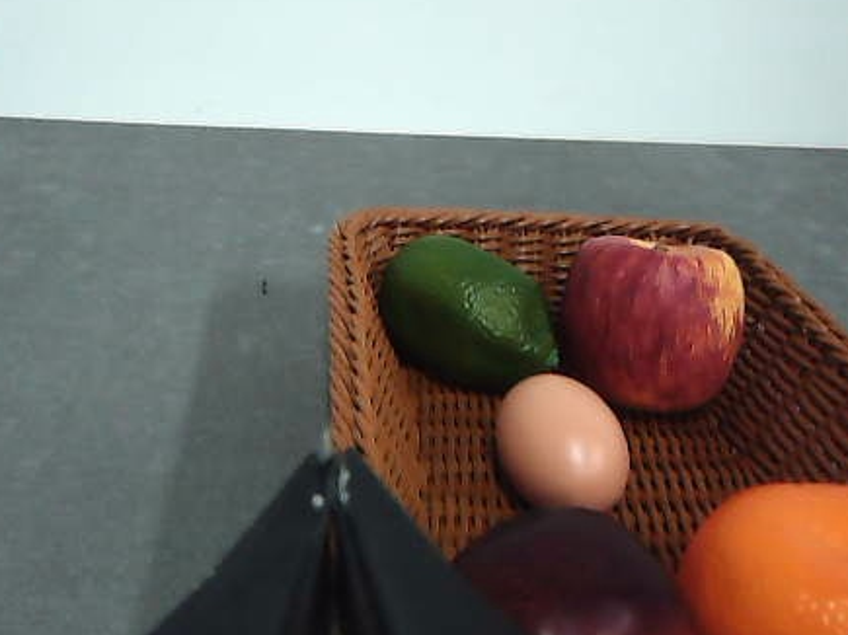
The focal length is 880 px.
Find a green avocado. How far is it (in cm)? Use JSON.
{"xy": [466, 310], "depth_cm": 36.3}
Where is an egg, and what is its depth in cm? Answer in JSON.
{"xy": [564, 439], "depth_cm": 29.8}
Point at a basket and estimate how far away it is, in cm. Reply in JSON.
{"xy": [375, 365], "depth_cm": 32.7}
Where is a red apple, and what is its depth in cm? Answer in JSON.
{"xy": [652, 318], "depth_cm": 34.3}
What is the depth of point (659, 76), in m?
0.734
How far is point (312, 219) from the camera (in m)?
0.579
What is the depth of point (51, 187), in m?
0.603
